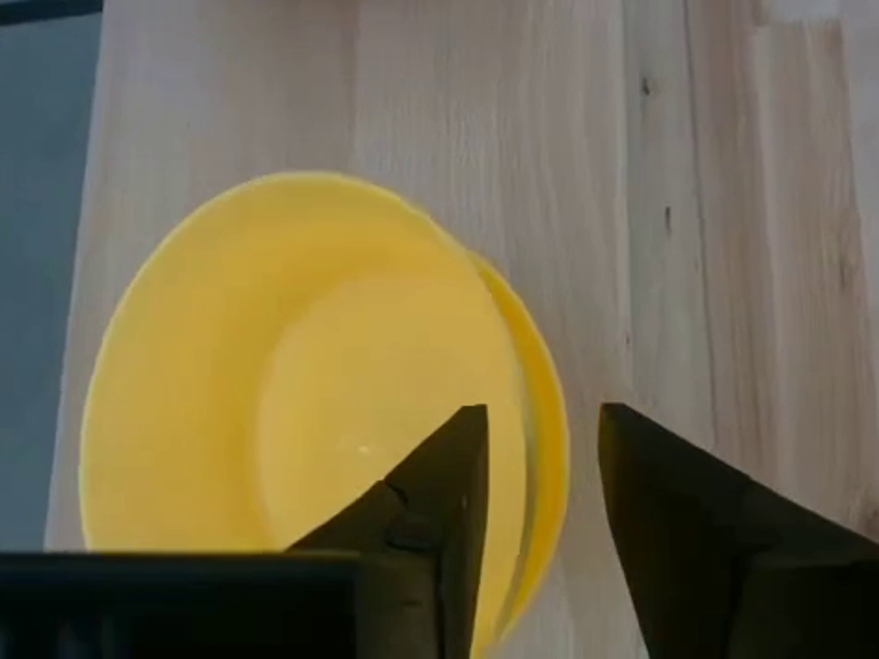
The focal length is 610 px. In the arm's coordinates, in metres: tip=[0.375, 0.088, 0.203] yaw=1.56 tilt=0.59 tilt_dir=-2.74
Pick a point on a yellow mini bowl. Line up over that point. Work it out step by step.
Yellow mini bowl: pixel (313, 326)
Where the gripper would land: (589, 437)
Error right in the image ≈ -0.069 m
Error up in the image ≈ 0.029 m
Image right, in the arm's axes = (cos(yaw), sin(yaw)) = (cos(1.56), sin(1.56)) = (0.011, 1.000)
Image up, in the arm's axes = (-sin(yaw), cos(yaw)) = (-1.000, 0.011)
Move = error right × image right + error up × image up = -0.069 × (0.011, 1.000) + 0.029 × (-1.000, 0.011) = (-0.030, -0.069) m
Target = tip + move = (0.375, 0.088) + (-0.030, -0.069) = (0.345, 0.019) m
Distance to move = √((-0.030)² + (-0.069)²) = 0.075 m
Lined up to begin with (within 0.02 m)? 0.075 ≥ 0.02, so no
